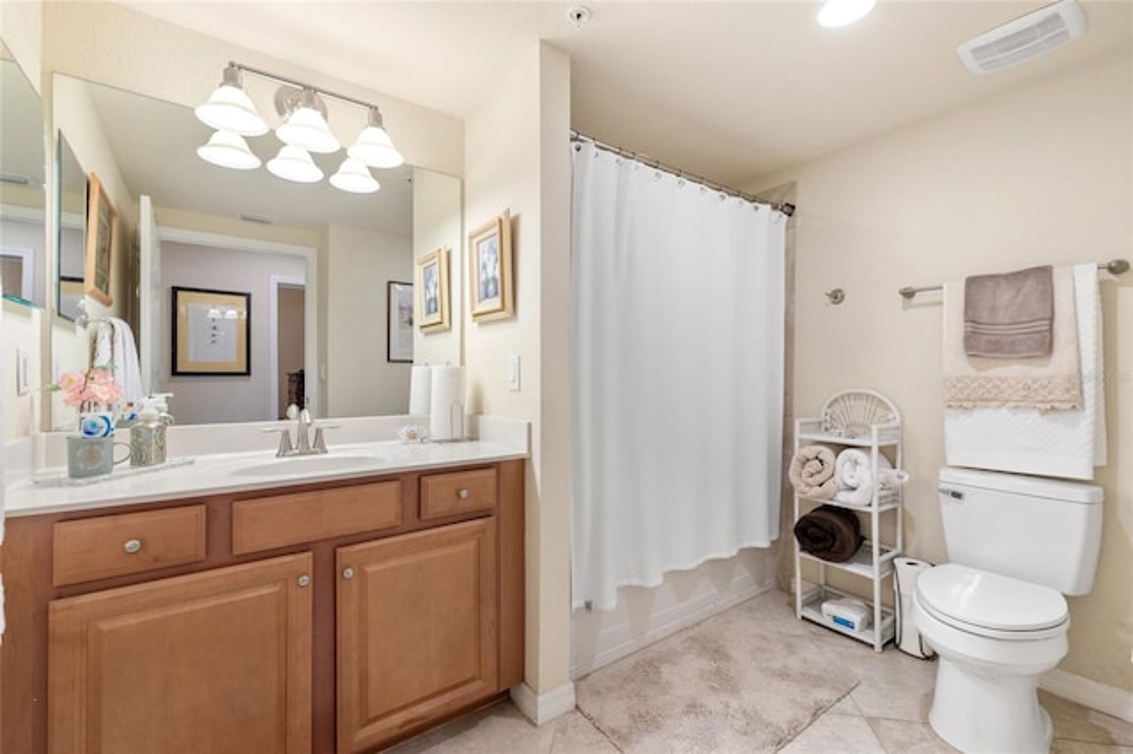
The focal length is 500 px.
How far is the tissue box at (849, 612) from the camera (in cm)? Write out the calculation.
Edge pixels: (821, 604), (871, 622)
Actual size ≈ 23.7 cm
Size in the image = √((871 - 821)² + (622 - 604)²) = 53 px
Depth = focal length · actual size / size in the image = 500 · 23.7 / 53 = 223.6 cm
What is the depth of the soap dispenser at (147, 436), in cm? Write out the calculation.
Edge pixels: (152, 396), (146, 467)
Actual size ≈ 20.3 cm
Size in the image = √((152 - 146)² + (467 - 396)²) = 71 px
Depth = focal length · actual size / size in the image = 500 · 20.3 / 71 = 143.0 cm
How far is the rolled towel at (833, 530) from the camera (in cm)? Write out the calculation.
Edge pixels: (794, 537), (864, 537)
Actual size ≈ 30.9 cm
Size in the image = 864 - 794 = 70 px
Depth = focal length · actual size / size in the image = 500 · 30.9 / 70 = 220.7 cm
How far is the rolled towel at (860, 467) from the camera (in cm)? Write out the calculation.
Edge pixels: (835, 469), (892, 469)
Actual size ≈ 25.2 cm
Size in the image = 892 - 835 = 57 px
Depth = focal length · actual size / size in the image = 500 · 25.2 / 57 = 221.1 cm
